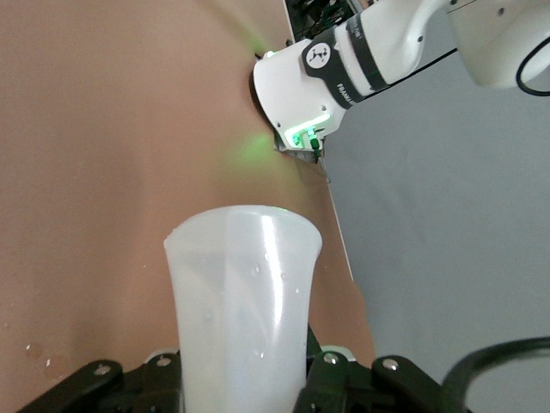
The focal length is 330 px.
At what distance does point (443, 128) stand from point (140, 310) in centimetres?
114.5

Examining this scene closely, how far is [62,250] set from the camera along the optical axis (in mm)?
232

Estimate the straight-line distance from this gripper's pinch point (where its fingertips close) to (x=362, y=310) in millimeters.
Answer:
564

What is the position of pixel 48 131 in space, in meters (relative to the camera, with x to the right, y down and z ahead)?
(-0.171, -0.057, 0.247)

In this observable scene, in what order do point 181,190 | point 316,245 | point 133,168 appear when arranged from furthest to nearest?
point 181,190 → point 133,168 → point 316,245

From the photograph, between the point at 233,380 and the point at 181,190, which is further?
the point at 181,190

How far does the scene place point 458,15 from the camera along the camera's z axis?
41.3 centimetres

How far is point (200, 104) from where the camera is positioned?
414 millimetres

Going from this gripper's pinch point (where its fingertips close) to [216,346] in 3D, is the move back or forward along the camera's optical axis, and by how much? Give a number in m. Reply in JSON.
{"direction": "back", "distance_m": 0.053}

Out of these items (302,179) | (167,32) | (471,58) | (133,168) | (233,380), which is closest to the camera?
(233,380)

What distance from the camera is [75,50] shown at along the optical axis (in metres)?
0.285

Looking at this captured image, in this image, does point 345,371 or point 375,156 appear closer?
point 345,371

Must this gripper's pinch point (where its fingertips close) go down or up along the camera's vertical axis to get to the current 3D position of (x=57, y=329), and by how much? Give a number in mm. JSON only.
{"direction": "down", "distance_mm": 20}

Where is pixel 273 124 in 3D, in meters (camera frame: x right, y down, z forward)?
(-0.006, -0.135, 0.539)

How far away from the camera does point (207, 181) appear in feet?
1.264

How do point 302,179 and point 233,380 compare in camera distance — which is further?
point 302,179

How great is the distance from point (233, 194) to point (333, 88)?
224mm

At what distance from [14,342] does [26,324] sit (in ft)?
0.034

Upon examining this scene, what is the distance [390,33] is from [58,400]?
0.493 meters

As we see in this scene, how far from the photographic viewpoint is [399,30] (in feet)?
1.412

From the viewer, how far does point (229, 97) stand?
1.561 ft

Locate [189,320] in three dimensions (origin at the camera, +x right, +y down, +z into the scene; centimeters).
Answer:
(-3.1, 4.0, 11.9)

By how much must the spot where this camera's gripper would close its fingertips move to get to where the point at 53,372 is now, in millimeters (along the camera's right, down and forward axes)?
(-130, 44, 44)

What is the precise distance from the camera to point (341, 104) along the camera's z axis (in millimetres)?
520

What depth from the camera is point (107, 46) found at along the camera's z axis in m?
0.316

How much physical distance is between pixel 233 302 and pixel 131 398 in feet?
0.135

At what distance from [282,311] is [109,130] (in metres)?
0.254
